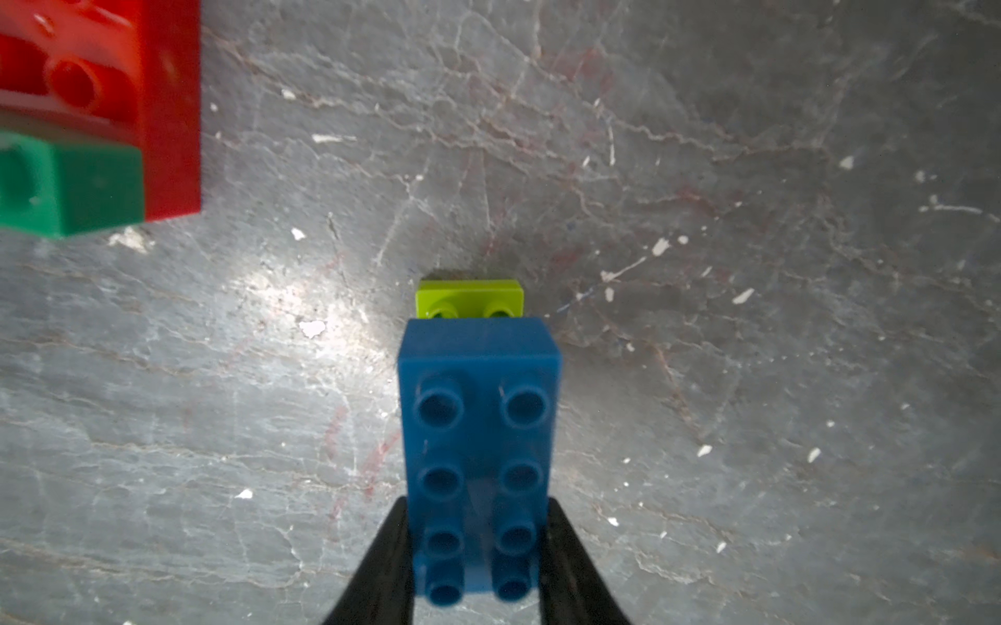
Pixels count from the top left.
Operator: Can you estimate how wide the blue brick at (477, 370) actually is? Tell me briefly.
Robot: Around 30 mm across.
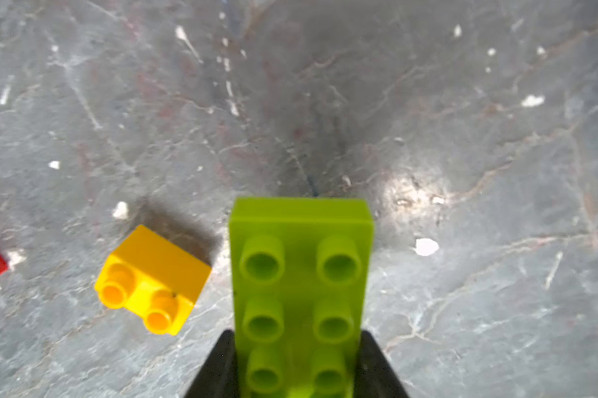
Operator: Can you estimate how wide the yellow brick at (150, 279) actually is? Tell me briefly.
Robot: Around 31 mm across.
